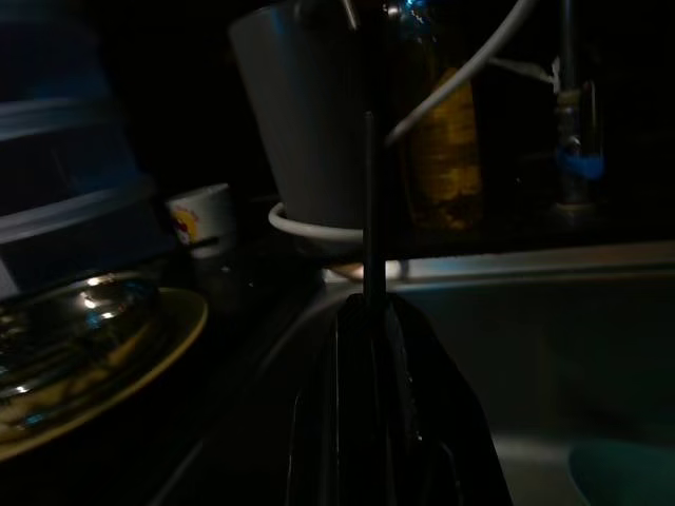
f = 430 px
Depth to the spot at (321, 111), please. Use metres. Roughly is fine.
It's about 0.39 m away.
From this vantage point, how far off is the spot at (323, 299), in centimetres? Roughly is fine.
It's 43 cm away.
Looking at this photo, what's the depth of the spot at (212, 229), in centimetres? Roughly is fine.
Looks like 53 cm.
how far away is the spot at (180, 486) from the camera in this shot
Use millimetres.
246 mm, roughly.
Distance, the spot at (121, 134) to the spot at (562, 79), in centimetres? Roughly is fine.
Straight line: 53 cm.
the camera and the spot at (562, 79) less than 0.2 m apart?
Nope.
